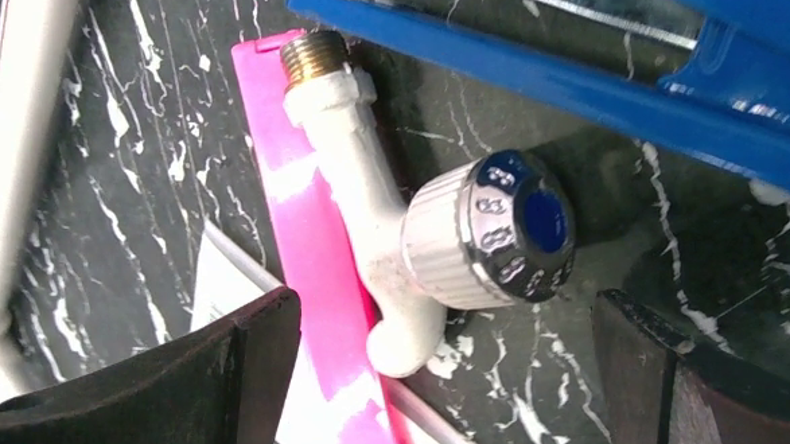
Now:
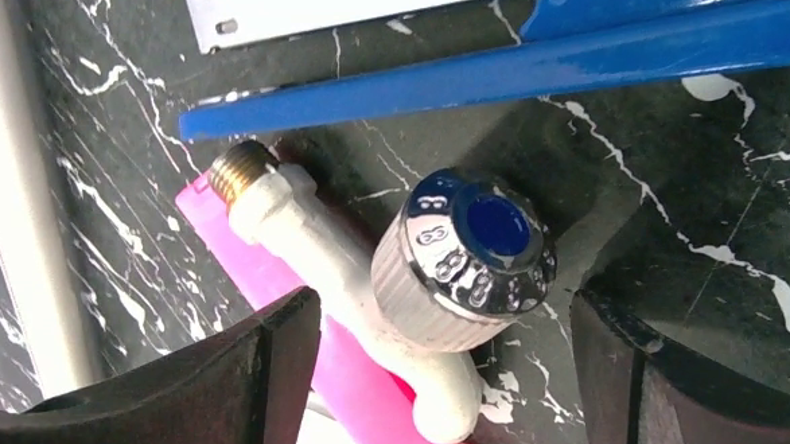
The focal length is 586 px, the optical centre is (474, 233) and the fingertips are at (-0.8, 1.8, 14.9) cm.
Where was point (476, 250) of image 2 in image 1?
[521, 234]
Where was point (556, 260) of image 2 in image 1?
[571, 268]
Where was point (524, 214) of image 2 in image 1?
[565, 220]
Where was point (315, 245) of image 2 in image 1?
[355, 156]
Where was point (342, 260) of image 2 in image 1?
[375, 180]
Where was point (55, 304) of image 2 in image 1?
[35, 76]
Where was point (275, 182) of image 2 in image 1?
[347, 82]
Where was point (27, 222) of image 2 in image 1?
out of view
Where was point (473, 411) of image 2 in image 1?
[425, 356]
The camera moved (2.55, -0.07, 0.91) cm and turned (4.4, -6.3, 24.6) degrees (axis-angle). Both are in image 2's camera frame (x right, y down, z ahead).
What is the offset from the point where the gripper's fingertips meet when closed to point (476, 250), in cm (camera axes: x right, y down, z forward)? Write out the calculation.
In image 1: (521, 234)
Lens distortion: small
With the camera's turn undone = (521, 234) rotated by (-4.4, 6.3, -24.6) degrees = (591, 244)
Disparity in x = 591 − 476 = 115 px
Pixels from centre = 591 − 474 = 117 px
Depth = (focal length × move right − pixels from centre × move ahead) / disparity = (586 × 2.55 − 117 × 0.91) / 115 = (1494.3 − 106.47) / 115 = 1387.83 / 115 = 12.1 cm
Right of the camera = (x − centre x) × depth / focal length = (476 − 474) × 12.1 / 586 = 0.0 cm
Down from the camera = (y − centre y) × depth / focal length = (250 − 233) × 12.1 / 586 = 0.4 cm
Offset = (right, down, depth) − fingertips = (0.0, 0.4, 12.1) − (-0.8, 1.8, 14.9) = (0.8, -1.4, -2.8) cm
Would the fingertips close on that exact spot? no
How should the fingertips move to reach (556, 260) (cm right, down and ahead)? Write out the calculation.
In image 1: (571, 268)
Lens distortion: small
With the camera's turn undone = (571, 268) rotated by (-4.4, 6.3, -24.6) degrees = (653, 255)
Disparity in x = 653 − 556 = 97 px
Pixels from centre = 653 − 474 = 179 px
Depth = (focal length × move right − pixels from centre × move ahead) / disparity = (586 × 2.55 − 179 × 0.91) / 97 = (1494.3 − 162.89) / 97 = 1331.41 / 97 = 13.7 cm
Right of the camera = (x − centre x) × depth / focal length = (556 − 474) × 13.7 / 586 = 1.9 cm
Down from the camera = (y − centre y) × depth / focal length = (260 − 233) × 13.7 / 586 = 0.6 cm
Offset = (right, down, depth) − fingertips = (1.9, 0.6, 13.7) − (-0.8, 1.8, 14.9) = (2.7, -1.2, -1.2) cm
Would the fingertips close on that exact spot? maybe
